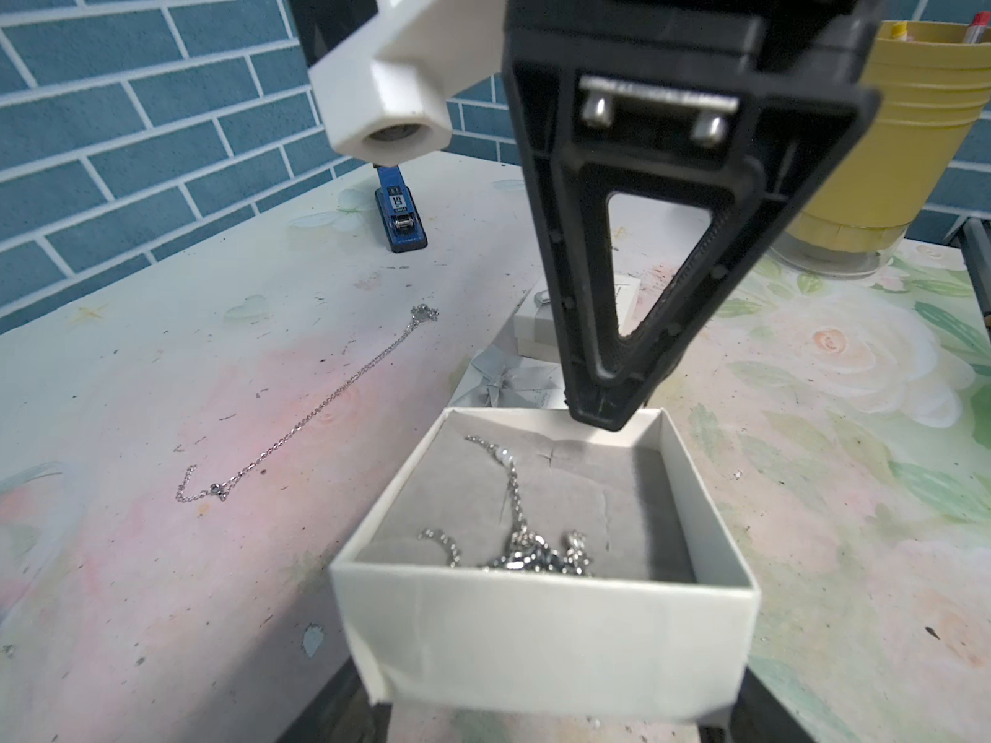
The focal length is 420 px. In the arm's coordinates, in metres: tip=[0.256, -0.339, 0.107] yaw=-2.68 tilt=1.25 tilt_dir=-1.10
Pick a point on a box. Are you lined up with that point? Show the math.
Box: at (526, 316)
Where the gripper would land, going straight down: (542, 721)
Error right in the image: about -0.011 m
Error up in the image: about 0.205 m
Image right, in the arm's axes = (cos(yaw), sin(yaw)) = (cos(-2.68), sin(-2.68)) = (-0.895, -0.445)
Image up, in the arm's axes = (-sin(yaw), cos(yaw)) = (0.445, -0.895)
Move = error right * image right + error up * image up = -0.011 * (-0.895, -0.445) + 0.205 * (0.445, -0.895) = (0.101, -0.179) m
Target = tip + move = (0.256, -0.339) + (0.101, -0.179) = (0.357, -0.518) m
Distance to move = sqrt(0.101^2 + (-0.179)^2) = 0.206 m
Lined up (within 0.02 m)? 0.206 >= 0.02, so no
